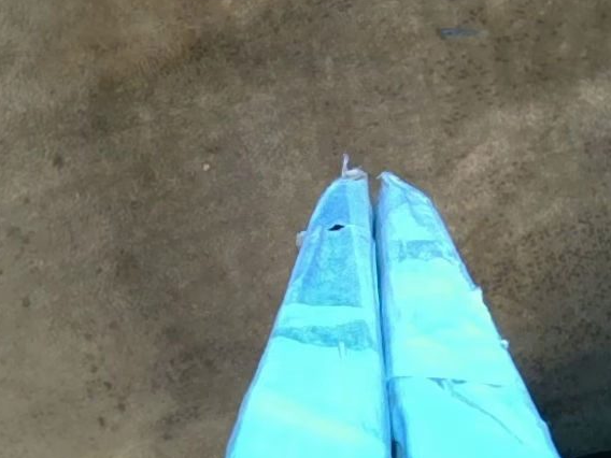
The spot at 104,202 and the spot at 154,139: distance?
a: 99 millimetres b: 61 millimetres
=> b: 61 millimetres
What depth would a depth sensor at the camera report for the spot at 104,202?
a: 515 millimetres b: 1413 millimetres c: 311 millimetres d: 853 millimetres
=> a: 515 millimetres
How far from the camera would you say the spot at 497,176 is?
a: 5255 millimetres b: 511 millimetres c: 1111 millimetres d: 2416 millimetres
=> b: 511 millimetres
